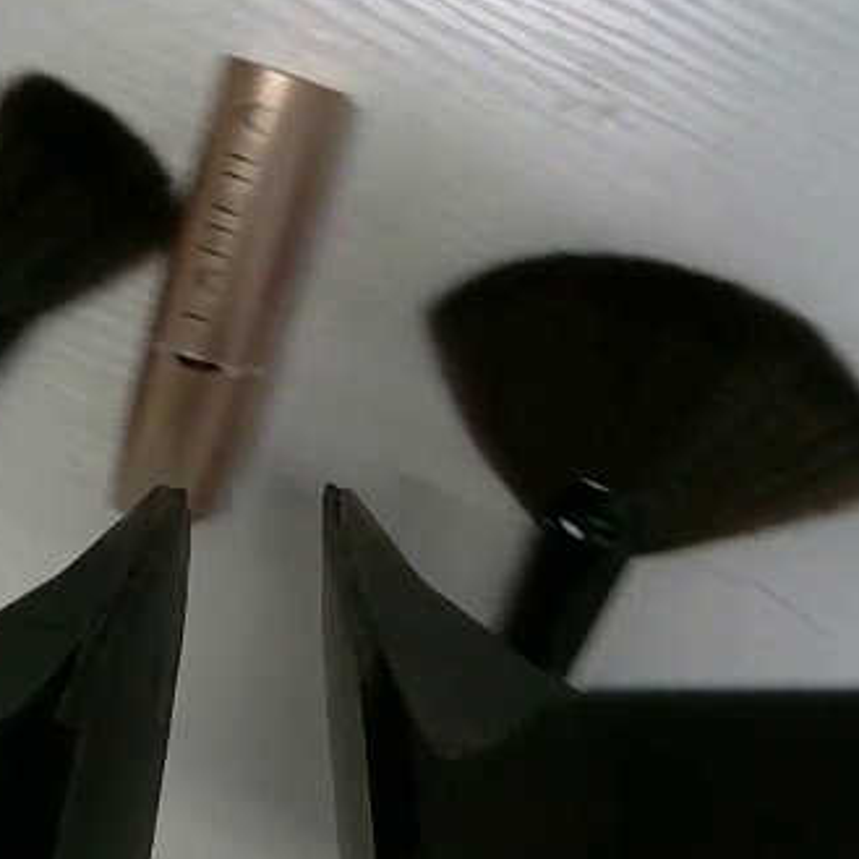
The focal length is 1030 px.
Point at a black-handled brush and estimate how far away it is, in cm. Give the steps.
Location: (651, 403)
Edge pixels: (538, 258), (700, 542)
Size in pixels = √((700 − 538)² + (542 − 258)²) = 327 px
True size ≈ 5.6 cm
Depth = focal length × true size ÷ size in pixels = 1030 × 5.6 ÷ 327 = 17.6 cm
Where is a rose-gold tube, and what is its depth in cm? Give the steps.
Location: (275, 142)
Edge pixels: (168, 280), (289, 313)
Size in pixels = √((289 − 168)² + (313 − 280)²) = 125 px
True size ≈ 2.1 cm
Depth = focal length × true size ÷ size in pixels = 1030 × 2.1 ÷ 125 = 17.3 cm
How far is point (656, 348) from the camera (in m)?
0.168
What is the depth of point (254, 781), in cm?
21.0
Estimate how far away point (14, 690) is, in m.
0.077
